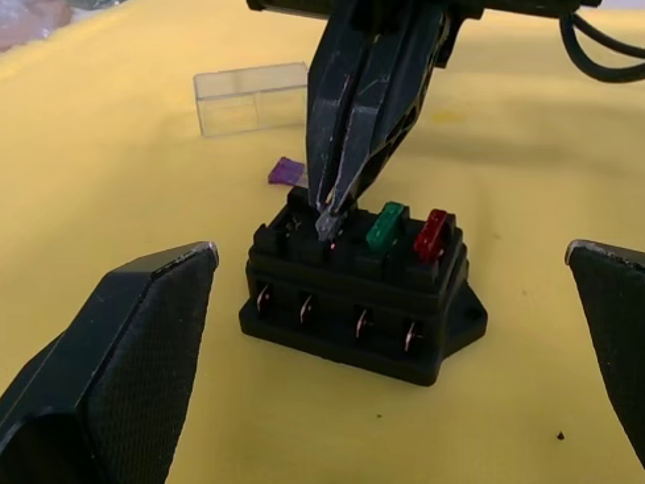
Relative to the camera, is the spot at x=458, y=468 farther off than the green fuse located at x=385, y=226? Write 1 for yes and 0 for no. 0
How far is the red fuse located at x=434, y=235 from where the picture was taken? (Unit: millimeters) Roughly 162 mm
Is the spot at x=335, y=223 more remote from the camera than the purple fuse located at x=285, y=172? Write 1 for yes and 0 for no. 0
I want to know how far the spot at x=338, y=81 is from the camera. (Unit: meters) Roughly 0.155 m
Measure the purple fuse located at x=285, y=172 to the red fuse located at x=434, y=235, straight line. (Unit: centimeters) Roughly 12.3 cm
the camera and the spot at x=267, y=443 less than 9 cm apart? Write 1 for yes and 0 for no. 0
